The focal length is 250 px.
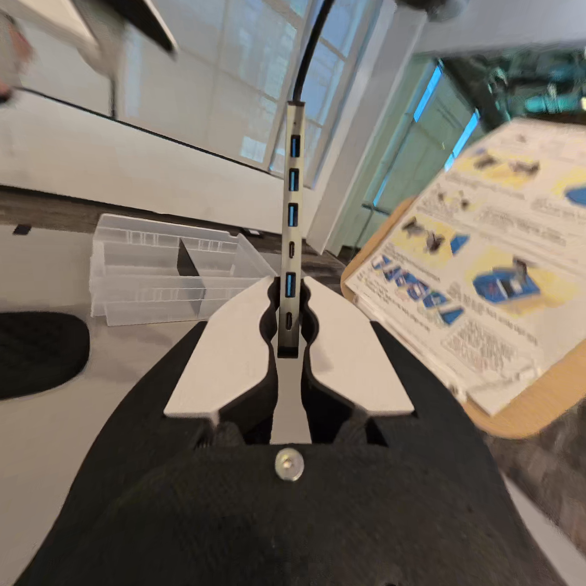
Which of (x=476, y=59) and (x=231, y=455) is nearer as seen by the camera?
(x=231, y=455)

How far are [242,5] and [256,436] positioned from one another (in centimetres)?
322.7

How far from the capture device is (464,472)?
5.2cm

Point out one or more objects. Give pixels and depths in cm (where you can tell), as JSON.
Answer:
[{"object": "slim grey USB hub", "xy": [293, 196], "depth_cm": 12.4}, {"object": "clear plastic bin", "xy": [164, 273]}]

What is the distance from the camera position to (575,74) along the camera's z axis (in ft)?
7.91

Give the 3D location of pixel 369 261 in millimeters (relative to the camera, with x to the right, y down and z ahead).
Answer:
(144, -60, 464)

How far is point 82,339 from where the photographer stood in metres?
0.32

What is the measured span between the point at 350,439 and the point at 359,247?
4.75 m

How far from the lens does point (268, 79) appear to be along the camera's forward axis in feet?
8.21

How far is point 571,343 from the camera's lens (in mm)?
276

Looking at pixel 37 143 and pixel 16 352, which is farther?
pixel 37 143

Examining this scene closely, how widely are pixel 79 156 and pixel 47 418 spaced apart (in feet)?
8.86

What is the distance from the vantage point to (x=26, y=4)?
9.0cm

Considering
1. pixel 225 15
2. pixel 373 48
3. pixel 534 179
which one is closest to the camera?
pixel 534 179

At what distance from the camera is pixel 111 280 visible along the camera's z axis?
329mm

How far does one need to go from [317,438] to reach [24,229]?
677 mm

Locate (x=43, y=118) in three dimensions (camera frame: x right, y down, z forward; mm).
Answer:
(-1884, -1316, 1855)

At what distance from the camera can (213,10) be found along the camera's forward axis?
6.684 ft
